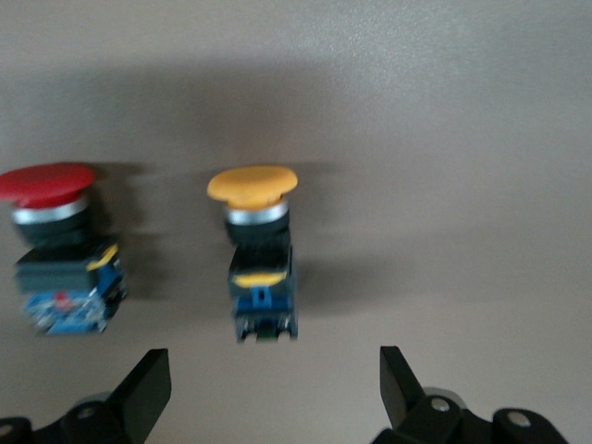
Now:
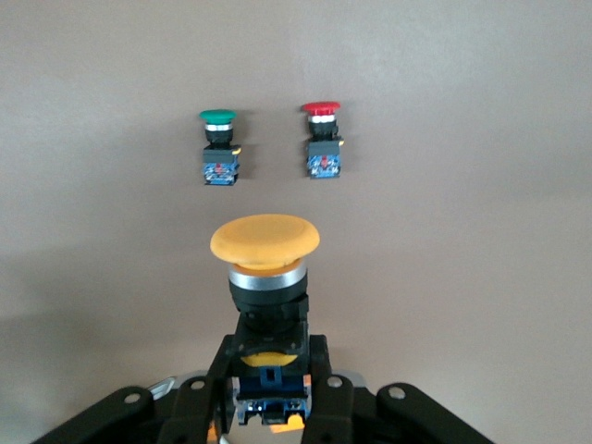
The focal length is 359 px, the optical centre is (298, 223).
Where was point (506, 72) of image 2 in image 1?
[462, 129]
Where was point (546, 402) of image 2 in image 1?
out of view
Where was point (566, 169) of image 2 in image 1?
[565, 315]
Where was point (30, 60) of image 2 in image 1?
out of view
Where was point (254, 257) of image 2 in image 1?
moved
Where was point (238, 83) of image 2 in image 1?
out of view
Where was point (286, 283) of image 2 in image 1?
moved
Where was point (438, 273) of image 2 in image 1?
out of view
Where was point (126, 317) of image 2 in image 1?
out of view
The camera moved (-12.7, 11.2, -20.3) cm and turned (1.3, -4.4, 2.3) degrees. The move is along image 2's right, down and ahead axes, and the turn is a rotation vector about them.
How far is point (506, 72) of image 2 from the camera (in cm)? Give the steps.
Same point in image 1: (462, 129)
Lens distortion: small
Without the rotation = (462, 129) rotated by (-1.3, 4.4, -2.3) degrees = (492, 127)
Shift in y = 127 - 72 = 55 px
Pixels from centre = 127 - 223 = -96 px
Depth = (focal length * move down - pixels from centre * move ahead) / shift = (359 * 11.2 - (-96) * (-20.3)) / 55 = (4020.8 - 1948.8) / 55 = 2072 / 55 = 37.7 cm
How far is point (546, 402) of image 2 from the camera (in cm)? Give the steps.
Same point in image 1: out of view, so can't triangulate
Estimated depth ≈ 50.8 cm
